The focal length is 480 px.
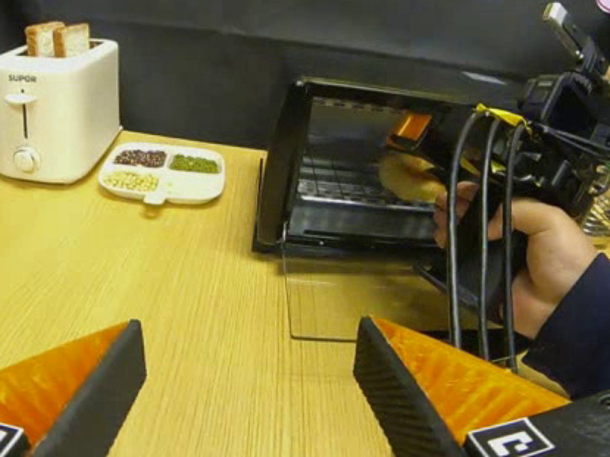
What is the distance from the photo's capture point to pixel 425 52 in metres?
0.732

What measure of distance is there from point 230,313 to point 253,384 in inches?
3.16

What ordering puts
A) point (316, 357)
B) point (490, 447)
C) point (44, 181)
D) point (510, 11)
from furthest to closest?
point (510, 11), point (44, 181), point (316, 357), point (490, 447)

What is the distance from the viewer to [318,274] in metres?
0.435

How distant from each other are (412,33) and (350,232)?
18.75 inches

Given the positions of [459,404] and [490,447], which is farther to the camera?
[459,404]

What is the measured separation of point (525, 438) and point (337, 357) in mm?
267

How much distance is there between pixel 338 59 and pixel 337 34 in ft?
0.156

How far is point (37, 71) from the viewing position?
0.391 metres

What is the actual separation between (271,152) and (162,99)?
0.423m

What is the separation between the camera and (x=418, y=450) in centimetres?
10.1

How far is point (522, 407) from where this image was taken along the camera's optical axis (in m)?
0.099

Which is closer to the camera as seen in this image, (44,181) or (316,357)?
(316,357)

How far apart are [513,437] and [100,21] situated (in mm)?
776

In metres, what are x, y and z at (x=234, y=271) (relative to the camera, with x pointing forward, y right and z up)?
(0.416, -0.062, -0.045)

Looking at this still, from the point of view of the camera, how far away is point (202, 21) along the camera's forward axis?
2.168ft

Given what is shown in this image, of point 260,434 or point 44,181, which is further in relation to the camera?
point 44,181

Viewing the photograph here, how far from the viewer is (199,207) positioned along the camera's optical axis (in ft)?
1.650

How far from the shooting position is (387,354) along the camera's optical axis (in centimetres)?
13.4

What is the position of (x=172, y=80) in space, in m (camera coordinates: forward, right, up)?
(0.702, -0.215, 0.268)

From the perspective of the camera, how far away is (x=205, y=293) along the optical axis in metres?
0.380

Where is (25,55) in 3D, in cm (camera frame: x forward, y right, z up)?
(43.8, -32.5, 21.4)

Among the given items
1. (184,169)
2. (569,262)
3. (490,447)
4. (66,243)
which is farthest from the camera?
(184,169)
